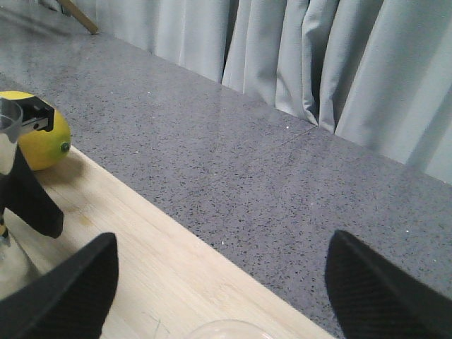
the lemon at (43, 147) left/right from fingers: 5.6 inches to the left
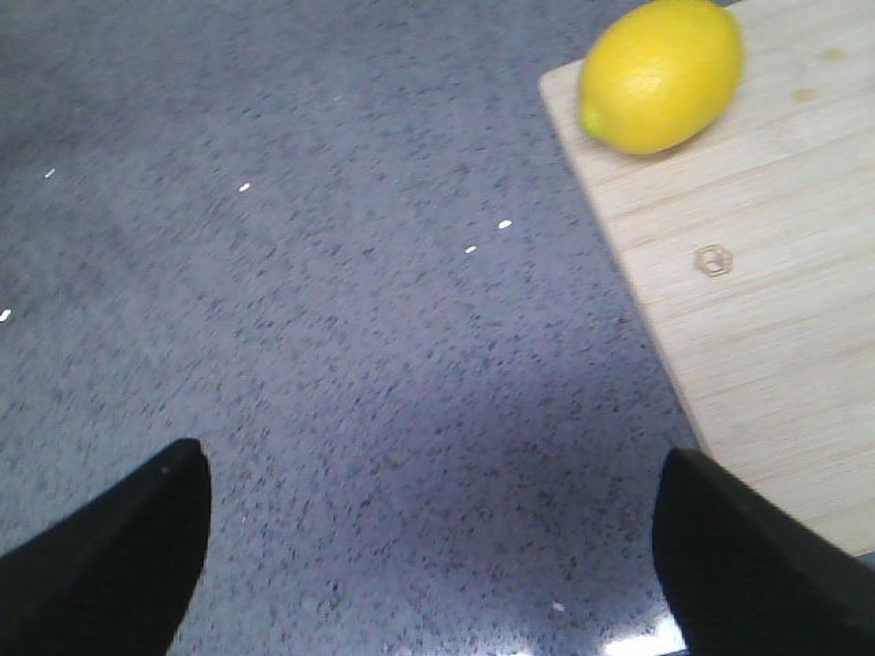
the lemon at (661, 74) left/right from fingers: 4.1 inches to the right
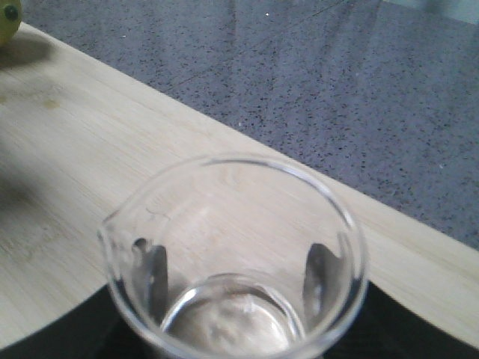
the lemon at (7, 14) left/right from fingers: 5.5 inches to the left
